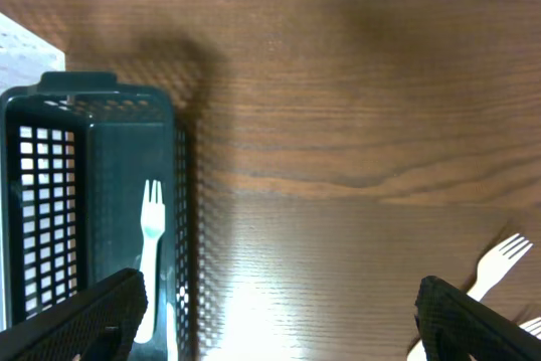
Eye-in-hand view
Taking the black basket located at (93, 136) as reference, does the white basket located at (7, 55) lie to the right or left of it in the picture?
=> left
In the image, should the white basket located at (7, 55) move up or down to reach the black basket located at (93, 136)?
=> down
